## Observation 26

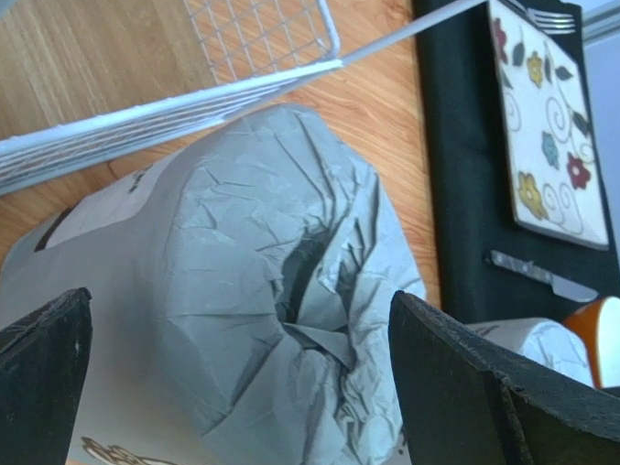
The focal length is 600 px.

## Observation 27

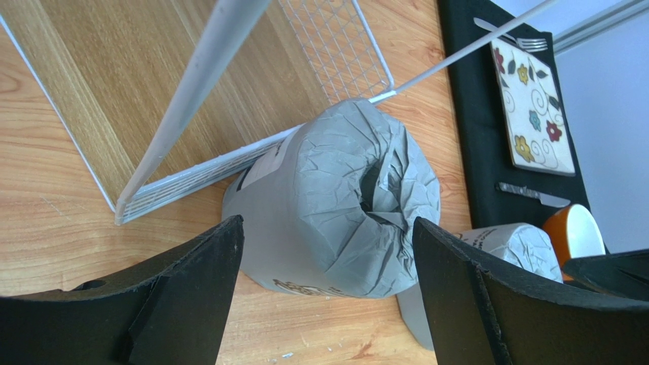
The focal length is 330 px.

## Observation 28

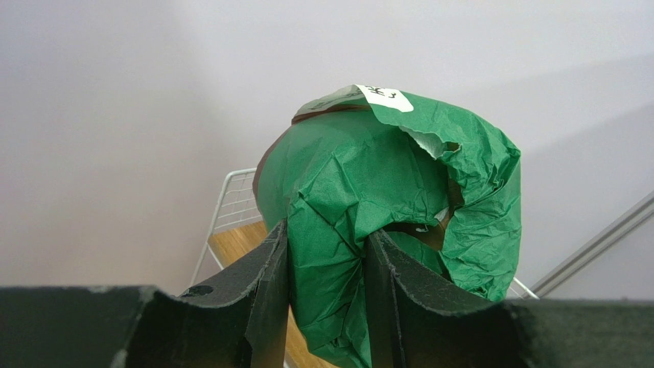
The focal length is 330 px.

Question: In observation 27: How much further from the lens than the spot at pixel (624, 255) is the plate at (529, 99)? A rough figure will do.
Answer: Along the viewing axis, the plate at (529, 99) lies beyond the spot at pixel (624, 255) by 270 mm.

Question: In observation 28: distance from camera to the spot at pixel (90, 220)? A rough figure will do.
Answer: Measured from the camera, the spot at pixel (90, 220) is 470 mm away.

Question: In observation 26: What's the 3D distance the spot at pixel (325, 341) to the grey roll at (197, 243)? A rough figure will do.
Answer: The distance separating the spot at pixel (325, 341) and the grey roll at (197, 243) is roughly 46 mm.

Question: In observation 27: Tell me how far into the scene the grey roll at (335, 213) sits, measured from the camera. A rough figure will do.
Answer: The distance from the camera to the grey roll at (335, 213) comes out to 155 mm.

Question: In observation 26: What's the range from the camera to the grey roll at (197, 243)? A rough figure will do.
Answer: The distance from the camera to the grey roll at (197, 243) is 138 mm.

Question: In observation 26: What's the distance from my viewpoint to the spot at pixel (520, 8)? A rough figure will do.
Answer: The distance from the camera to the spot at pixel (520, 8) comes out to 624 mm.

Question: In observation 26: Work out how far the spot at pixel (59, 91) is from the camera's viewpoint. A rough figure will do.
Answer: The estimated depth of the spot at pixel (59, 91) from the camera is 225 mm.

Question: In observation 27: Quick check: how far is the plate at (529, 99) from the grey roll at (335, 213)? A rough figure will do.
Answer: Taking depth into account, the plate at (529, 99) and the grey roll at (335, 213) are 530 mm apart.

